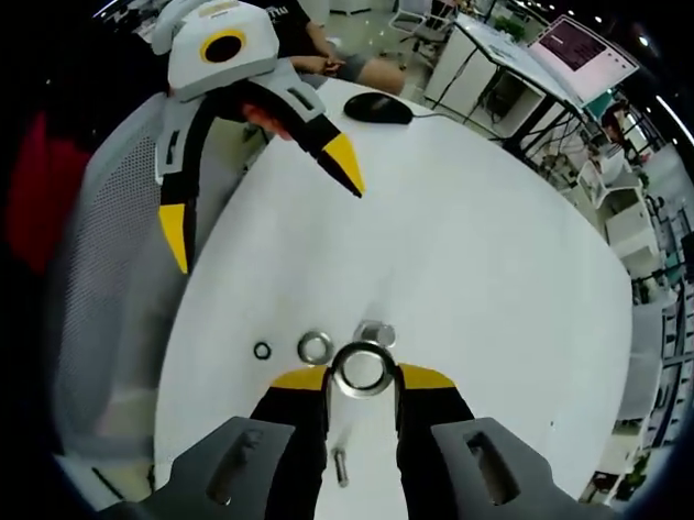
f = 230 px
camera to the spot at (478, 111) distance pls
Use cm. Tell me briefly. The spot at (478, 111) lies at roughly 134.9 centimetres from the camera.
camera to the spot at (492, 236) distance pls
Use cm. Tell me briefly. The spot at (492, 236) lies at roughly 28.3 centimetres from the camera.
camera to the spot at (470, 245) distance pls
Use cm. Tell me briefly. The spot at (470, 245) lies at roughly 27.4 centimetres from the camera.
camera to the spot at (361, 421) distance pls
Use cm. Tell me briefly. The spot at (361, 421) lies at roughly 20.1 centimetres from the camera.
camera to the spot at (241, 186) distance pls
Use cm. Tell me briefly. The spot at (241, 186) lies at roughly 26.3 centimetres from the camera.
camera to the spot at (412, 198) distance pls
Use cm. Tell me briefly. The spot at (412, 198) lies at roughly 28.3 centimetres from the camera.
